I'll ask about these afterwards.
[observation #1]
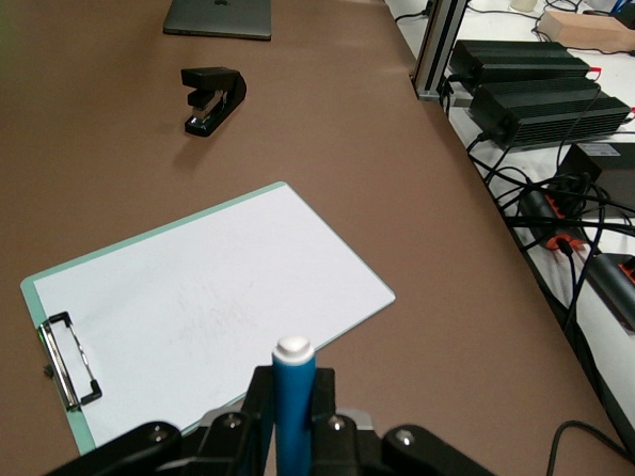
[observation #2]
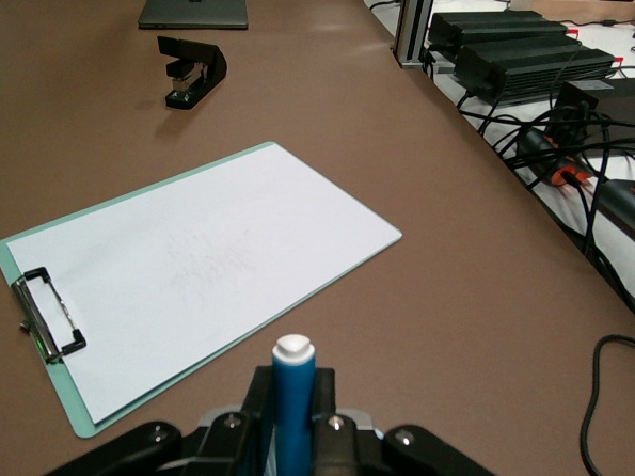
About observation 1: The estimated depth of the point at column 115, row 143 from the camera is 568 mm.
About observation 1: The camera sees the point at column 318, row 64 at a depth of 795 mm.
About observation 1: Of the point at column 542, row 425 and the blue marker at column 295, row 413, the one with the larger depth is the point at column 542, row 425.
